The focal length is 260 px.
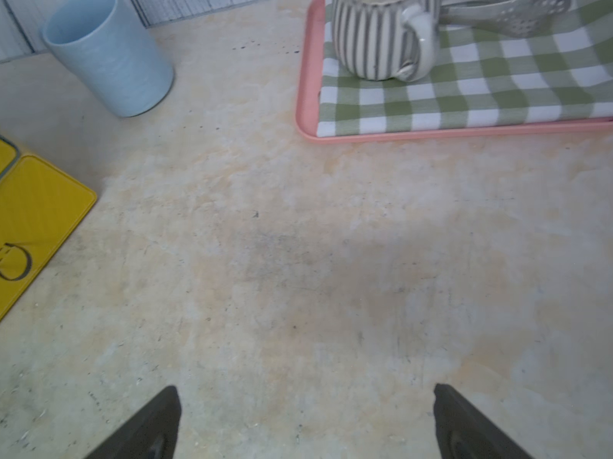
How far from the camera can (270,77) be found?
33.0cm

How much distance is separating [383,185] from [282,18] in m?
0.28

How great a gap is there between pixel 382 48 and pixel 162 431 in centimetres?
28.9

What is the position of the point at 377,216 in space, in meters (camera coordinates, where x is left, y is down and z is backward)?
(-0.066, -0.010, -0.238)

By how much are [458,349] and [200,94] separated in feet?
1.26

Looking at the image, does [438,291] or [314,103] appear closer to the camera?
[438,291]

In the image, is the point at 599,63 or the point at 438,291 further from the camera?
the point at 599,63

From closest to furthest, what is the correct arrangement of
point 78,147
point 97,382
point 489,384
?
1. point 489,384
2. point 97,382
3. point 78,147

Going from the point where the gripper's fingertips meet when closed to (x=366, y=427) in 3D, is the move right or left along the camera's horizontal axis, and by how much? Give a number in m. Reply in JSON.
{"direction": "right", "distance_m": 0.042}

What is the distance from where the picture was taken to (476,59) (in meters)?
0.27

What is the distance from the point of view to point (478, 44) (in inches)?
10.94

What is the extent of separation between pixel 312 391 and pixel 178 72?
15.98 inches

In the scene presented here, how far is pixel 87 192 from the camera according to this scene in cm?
29.4

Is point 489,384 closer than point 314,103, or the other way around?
point 489,384

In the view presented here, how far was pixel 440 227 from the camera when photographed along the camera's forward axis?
224mm

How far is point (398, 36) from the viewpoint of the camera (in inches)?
9.04

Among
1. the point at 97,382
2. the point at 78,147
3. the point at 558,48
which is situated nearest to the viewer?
the point at 97,382

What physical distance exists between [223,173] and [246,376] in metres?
0.19

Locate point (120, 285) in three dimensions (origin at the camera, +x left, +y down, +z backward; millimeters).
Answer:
(188, 53, -260)

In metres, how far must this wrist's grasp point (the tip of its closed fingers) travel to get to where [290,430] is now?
0.13

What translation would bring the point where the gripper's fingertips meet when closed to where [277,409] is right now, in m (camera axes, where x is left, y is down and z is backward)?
(0.024, 0.076, -0.102)

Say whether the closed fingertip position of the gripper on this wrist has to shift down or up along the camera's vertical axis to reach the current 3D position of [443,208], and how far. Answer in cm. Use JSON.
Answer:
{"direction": "up", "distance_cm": 7.2}

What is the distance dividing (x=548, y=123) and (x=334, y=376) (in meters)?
0.28

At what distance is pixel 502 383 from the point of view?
176 millimetres

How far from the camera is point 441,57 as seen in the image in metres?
0.28

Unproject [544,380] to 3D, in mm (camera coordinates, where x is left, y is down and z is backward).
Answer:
(-166, 97, -172)

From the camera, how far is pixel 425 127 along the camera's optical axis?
0.24m
